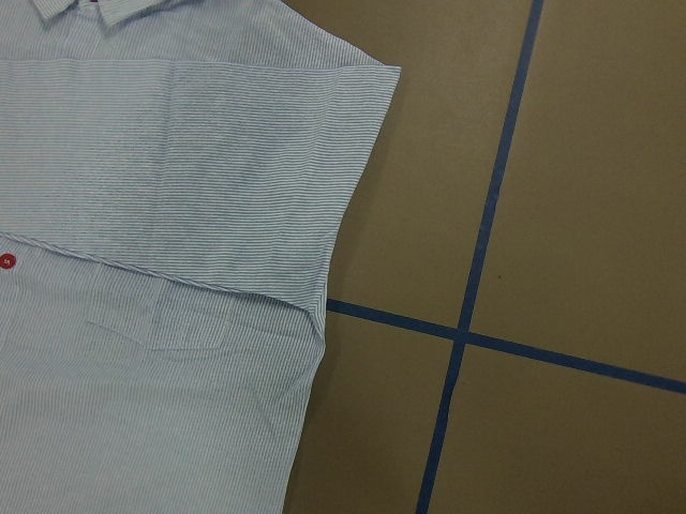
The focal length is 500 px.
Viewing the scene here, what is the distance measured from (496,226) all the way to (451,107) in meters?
0.112

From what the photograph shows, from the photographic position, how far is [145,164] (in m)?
0.420

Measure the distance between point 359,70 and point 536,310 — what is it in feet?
0.846

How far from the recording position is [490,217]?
1.407 ft

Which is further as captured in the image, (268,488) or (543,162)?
(543,162)

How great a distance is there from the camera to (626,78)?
0.443 meters

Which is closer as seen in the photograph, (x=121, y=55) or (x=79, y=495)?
(x=79, y=495)

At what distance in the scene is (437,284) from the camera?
0.423 metres

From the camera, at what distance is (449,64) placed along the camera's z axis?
438mm

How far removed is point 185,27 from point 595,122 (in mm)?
369

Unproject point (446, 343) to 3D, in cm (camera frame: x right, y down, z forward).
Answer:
(8.6, 7.4, 41.9)

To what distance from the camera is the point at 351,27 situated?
1.436ft

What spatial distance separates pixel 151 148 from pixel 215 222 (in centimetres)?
8.4

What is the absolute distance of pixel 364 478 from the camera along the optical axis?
408 millimetres

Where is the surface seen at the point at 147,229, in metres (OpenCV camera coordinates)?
(-0.164, -0.021, 0.413)

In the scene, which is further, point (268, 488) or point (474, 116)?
point (474, 116)

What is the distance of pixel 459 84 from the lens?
43.7 centimetres

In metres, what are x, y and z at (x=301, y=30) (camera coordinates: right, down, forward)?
(-0.037, -0.198, 0.436)

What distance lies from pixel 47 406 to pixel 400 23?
43.9 centimetres

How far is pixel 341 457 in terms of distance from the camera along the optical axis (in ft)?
1.341

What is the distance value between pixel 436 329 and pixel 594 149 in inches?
8.34
